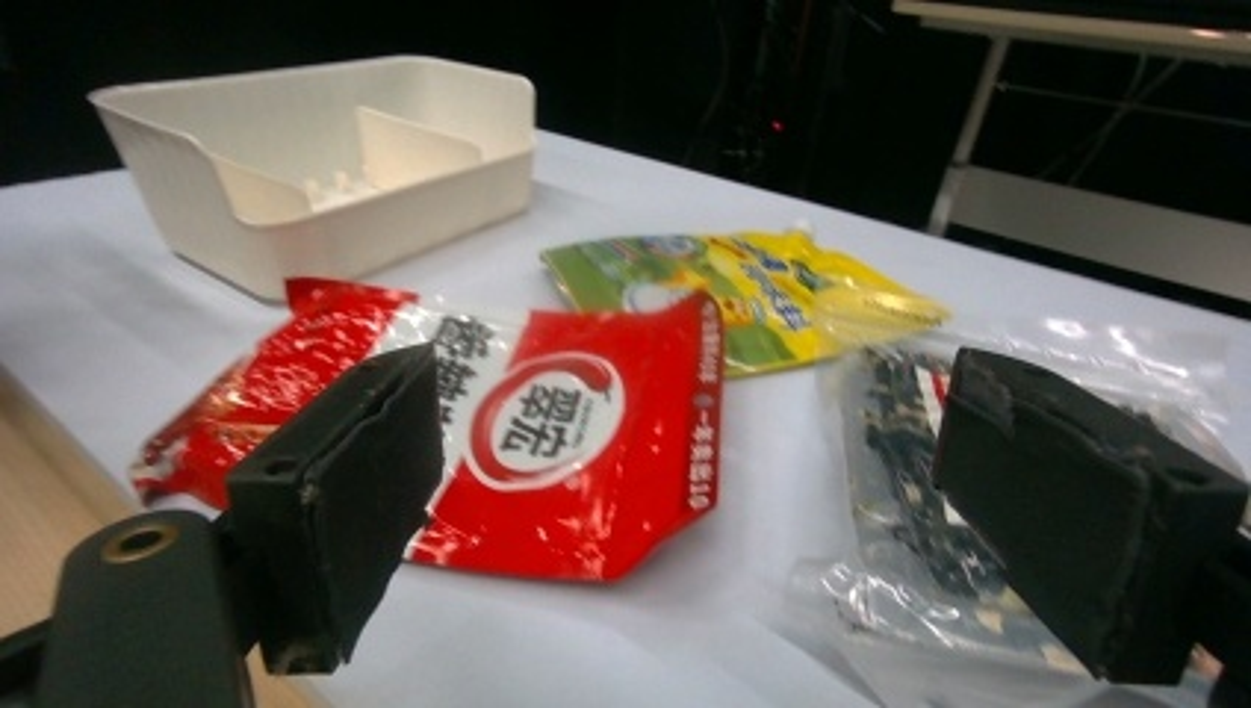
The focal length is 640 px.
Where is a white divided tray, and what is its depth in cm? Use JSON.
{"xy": [331, 146], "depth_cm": 47.0}
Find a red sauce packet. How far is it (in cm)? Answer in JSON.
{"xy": [503, 429], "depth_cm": 26.5}
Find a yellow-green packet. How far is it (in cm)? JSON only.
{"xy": [753, 296], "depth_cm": 35.7}
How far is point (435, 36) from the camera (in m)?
1.271
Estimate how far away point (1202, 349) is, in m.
0.378
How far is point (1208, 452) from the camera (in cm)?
28.9
